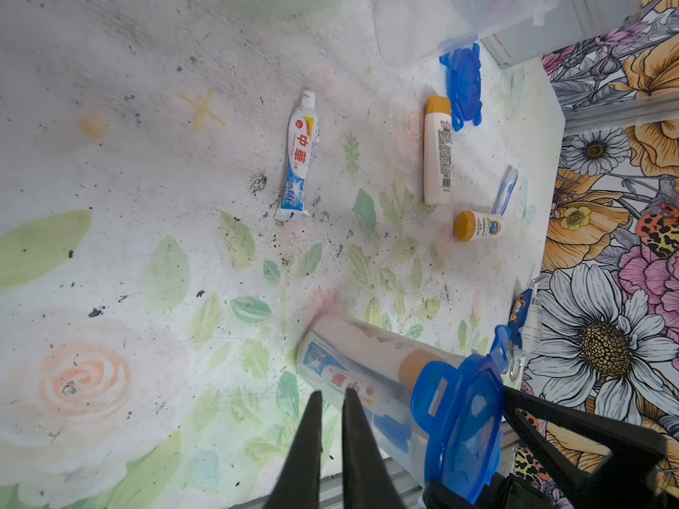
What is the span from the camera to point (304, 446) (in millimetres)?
71

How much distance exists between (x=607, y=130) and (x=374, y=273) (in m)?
0.828

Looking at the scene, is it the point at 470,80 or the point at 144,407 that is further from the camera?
the point at 470,80

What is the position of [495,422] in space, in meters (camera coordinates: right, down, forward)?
(0.103, 0.104, 0.194)

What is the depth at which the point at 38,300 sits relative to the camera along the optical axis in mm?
151

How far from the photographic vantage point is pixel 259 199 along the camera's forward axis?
0.739ft

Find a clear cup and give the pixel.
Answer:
[362,366]

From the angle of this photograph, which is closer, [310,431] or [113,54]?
[310,431]

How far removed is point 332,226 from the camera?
276 millimetres

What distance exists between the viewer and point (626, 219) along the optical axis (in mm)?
665

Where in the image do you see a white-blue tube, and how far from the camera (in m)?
(301, 154), 0.228 m

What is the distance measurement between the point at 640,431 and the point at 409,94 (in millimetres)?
331

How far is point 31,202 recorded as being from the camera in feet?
0.478

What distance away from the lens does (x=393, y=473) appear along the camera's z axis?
38.1 cm

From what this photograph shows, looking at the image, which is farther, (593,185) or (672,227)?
(593,185)

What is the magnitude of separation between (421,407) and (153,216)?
0.197 m

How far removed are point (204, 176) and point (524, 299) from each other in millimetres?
628

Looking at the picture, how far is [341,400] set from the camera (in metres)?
0.225

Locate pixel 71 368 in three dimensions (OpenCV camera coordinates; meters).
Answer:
(-0.153, 0.061, 0.163)
